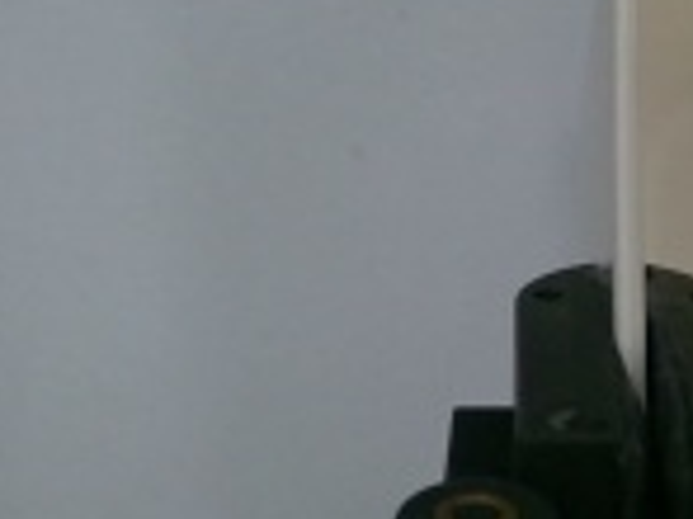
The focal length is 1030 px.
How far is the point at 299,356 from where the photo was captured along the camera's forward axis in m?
0.234

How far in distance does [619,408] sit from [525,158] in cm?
16.3

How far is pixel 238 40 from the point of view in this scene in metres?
0.255

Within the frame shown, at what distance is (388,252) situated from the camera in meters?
0.238

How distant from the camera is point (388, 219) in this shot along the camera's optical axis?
0.789ft

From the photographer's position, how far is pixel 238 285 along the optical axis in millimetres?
240

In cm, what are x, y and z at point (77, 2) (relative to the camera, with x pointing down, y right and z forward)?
(-6.2, -6.3, 26.2)

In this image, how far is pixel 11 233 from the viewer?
0.248 metres

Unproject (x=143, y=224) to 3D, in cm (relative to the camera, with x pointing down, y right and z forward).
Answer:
(-0.8, -4.5, 24.6)

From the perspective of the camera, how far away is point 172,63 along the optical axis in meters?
0.255

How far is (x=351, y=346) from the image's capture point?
23.4 centimetres

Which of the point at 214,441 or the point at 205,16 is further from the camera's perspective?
the point at 205,16

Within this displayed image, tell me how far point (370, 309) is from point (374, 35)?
0.068 meters

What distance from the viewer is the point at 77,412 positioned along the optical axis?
23.6 cm

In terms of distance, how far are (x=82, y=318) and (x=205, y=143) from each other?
0.048 m

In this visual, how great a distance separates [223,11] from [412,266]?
0.259ft

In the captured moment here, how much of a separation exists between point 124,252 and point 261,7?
0.068 metres

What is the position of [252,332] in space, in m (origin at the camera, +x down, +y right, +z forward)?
(0.016, -0.020, 0.237)

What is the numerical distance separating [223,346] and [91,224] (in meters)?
0.042
